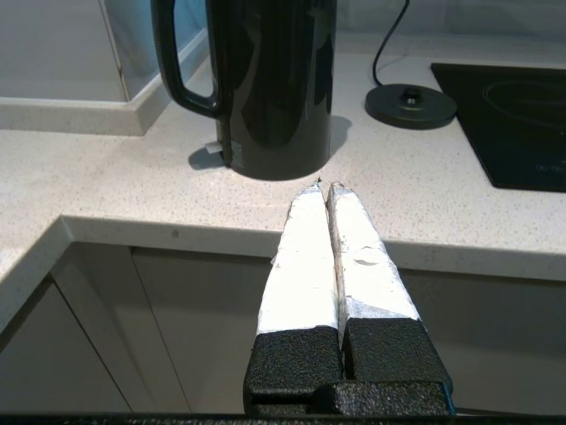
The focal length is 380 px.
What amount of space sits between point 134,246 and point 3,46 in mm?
332

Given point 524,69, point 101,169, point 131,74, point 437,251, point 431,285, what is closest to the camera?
point 437,251

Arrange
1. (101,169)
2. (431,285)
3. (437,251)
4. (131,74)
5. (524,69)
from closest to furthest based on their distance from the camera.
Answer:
(437,251) → (431,285) → (101,169) → (131,74) → (524,69)

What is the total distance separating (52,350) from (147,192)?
0.659 feet

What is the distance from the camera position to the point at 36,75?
1.725ft

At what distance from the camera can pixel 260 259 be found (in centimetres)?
41.4

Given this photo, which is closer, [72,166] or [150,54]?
[72,166]

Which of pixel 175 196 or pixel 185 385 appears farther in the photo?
pixel 185 385

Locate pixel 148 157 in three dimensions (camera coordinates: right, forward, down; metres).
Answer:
(-0.173, 0.500, -0.071)

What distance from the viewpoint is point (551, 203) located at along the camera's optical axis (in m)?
0.407

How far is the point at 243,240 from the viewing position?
1.301ft

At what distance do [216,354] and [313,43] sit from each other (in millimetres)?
433

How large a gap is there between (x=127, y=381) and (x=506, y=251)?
0.543 m

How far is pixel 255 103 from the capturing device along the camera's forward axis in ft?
1.248

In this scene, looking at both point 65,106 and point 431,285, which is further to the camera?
point 65,106

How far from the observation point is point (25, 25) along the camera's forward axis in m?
0.484

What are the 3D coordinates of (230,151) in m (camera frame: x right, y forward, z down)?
(-0.060, 0.444, -0.069)

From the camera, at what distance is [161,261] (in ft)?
1.432

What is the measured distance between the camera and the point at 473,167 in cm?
46.5

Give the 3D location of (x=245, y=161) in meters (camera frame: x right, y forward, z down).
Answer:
(-0.042, 0.437, -0.057)

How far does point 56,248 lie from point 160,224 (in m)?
0.118

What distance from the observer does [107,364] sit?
516 millimetres

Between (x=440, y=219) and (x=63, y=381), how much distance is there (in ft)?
1.505
